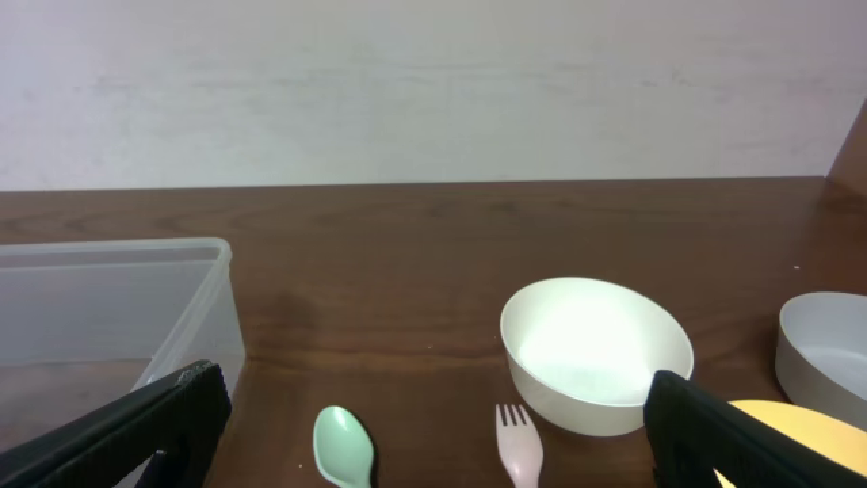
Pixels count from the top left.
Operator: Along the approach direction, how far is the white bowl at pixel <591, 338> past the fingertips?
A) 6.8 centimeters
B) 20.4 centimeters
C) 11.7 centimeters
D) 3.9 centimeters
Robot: B
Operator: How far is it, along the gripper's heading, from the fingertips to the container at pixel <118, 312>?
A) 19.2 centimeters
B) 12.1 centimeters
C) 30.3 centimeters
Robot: A
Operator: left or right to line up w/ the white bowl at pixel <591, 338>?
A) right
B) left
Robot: A
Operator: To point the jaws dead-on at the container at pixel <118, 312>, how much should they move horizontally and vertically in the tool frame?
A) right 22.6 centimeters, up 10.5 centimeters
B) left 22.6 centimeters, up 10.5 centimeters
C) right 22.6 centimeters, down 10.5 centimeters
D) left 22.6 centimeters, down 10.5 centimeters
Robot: D
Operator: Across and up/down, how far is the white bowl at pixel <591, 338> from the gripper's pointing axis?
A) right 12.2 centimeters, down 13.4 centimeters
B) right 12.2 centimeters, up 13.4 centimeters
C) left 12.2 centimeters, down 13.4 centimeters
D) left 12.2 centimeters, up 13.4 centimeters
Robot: A
